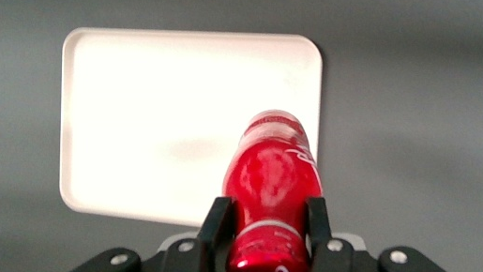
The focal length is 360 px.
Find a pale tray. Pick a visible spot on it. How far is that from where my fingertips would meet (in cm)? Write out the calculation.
Where the fingertips would meet: pixel (264, 217), depth ~ 15.5 cm
Pale tray: pixel (153, 122), depth ~ 51.1 cm
Ahead = object depth - fingertip depth = 51.1 - 15.5 = 35.6 cm
Right of the fingertips ~ -18.0 cm
Down from the fingertips ~ -1.2 cm
Total distance = sqrt(ahead**2 + right**2 + down**2) = sqrt(35.6**2 + (-18.0)**2 + (-1.2)**2) = 39.9 cm
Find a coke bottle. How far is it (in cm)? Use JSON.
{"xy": [269, 188], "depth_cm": 14.2}
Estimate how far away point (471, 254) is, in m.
0.464
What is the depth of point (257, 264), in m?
0.109
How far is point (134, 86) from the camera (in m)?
0.512
